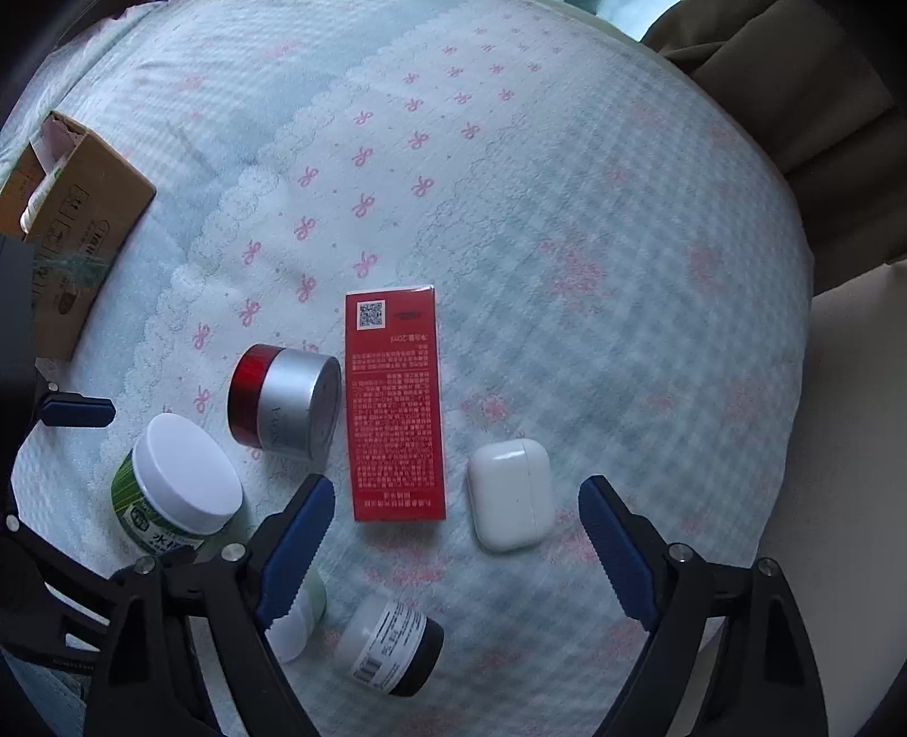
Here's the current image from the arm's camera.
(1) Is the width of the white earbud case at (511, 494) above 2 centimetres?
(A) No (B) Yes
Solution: (B) Yes
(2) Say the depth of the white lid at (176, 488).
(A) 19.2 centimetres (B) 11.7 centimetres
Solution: (B) 11.7 centimetres
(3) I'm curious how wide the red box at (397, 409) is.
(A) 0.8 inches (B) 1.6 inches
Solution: (B) 1.6 inches
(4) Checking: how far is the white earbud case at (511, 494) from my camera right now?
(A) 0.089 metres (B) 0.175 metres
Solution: (B) 0.175 metres
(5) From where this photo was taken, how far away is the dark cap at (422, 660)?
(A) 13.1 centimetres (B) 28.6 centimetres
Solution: (A) 13.1 centimetres
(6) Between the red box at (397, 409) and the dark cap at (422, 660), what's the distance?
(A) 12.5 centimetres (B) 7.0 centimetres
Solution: (A) 12.5 centimetres
